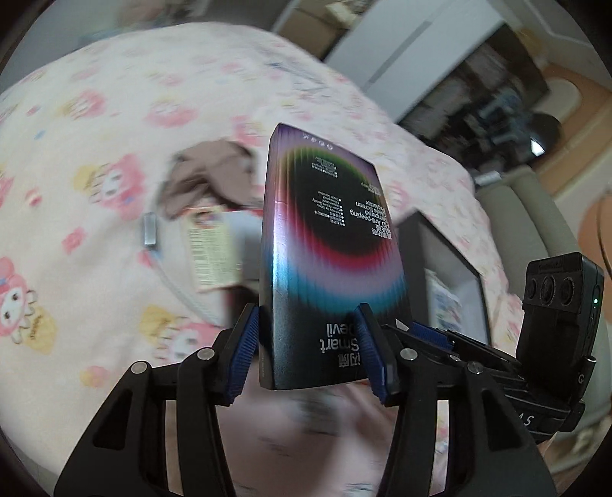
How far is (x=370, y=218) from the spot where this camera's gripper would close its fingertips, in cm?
8.1

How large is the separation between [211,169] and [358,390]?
1.039 ft

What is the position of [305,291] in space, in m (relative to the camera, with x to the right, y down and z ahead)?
(0.001, 0.021, 0.114)

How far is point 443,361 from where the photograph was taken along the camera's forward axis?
85 millimetres

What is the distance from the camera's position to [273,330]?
10.0cm

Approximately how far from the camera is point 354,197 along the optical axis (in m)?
0.163

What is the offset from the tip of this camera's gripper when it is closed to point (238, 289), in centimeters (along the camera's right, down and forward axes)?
(-7.1, 0.9, 11.4)

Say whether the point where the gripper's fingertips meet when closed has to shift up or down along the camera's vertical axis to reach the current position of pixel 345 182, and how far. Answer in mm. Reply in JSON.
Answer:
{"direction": "up", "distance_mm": 84}

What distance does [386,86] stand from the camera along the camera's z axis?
1.427 m

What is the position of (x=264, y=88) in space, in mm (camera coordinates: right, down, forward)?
(-98, -396, 477)

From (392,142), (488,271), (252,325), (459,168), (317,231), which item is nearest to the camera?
(252,325)

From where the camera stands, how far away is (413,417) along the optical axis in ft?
0.146

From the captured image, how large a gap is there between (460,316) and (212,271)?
0.507m

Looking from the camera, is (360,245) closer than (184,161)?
Yes

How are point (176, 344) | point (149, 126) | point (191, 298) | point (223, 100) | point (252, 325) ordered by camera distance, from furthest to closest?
point (223, 100) > point (149, 126) > point (191, 298) > point (176, 344) > point (252, 325)

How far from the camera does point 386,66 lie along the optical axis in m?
1.302

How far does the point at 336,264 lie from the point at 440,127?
2.112 meters

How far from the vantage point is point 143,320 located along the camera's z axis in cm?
17.8

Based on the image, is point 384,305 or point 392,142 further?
point 392,142

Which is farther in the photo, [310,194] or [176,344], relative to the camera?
[176,344]

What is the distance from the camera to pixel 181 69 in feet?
1.189

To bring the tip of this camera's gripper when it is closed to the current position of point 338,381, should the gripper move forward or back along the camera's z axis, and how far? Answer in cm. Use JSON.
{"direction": "back", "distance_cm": 2.9}

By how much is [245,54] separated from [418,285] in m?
0.757

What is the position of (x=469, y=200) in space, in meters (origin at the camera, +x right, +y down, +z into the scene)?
(0.811, -0.242, 0.930)

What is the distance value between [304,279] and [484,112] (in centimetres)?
226.2

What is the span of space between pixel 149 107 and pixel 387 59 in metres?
1.784

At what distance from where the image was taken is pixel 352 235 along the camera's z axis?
0.475 feet
